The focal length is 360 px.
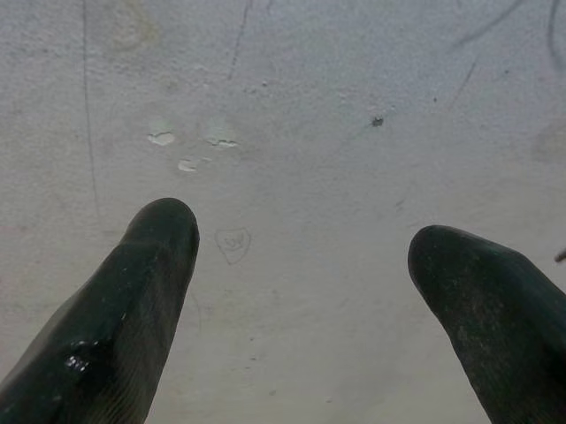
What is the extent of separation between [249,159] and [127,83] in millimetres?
91

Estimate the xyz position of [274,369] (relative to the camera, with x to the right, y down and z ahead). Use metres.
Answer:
(-0.012, 0.188, 0.423)

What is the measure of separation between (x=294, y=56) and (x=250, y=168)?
8.2 cm

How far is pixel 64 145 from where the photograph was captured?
233 mm

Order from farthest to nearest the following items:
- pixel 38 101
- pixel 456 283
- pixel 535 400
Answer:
1. pixel 38 101
2. pixel 456 283
3. pixel 535 400

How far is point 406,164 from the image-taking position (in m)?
0.281

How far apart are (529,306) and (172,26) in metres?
0.214

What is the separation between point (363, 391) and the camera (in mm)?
487

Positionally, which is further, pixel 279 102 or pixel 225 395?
pixel 225 395

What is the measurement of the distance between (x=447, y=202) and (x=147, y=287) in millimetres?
298

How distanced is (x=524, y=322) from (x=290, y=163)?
214 mm

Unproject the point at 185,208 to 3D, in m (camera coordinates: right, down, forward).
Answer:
(-0.027, 0.000, 0.099)

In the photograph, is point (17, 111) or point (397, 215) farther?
point (397, 215)

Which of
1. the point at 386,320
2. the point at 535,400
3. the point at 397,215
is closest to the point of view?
the point at 535,400

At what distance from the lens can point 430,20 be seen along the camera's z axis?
221 mm

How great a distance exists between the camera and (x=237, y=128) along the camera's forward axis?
0.244 meters

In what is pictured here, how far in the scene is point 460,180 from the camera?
0.981 feet

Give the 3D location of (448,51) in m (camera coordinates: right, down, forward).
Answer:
(0.107, -0.103, 0.234)

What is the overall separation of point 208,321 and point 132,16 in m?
0.266

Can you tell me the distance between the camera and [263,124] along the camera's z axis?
0.245 m

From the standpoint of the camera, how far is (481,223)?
33.3 centimetres

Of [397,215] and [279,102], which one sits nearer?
[279,102]

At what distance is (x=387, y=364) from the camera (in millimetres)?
454
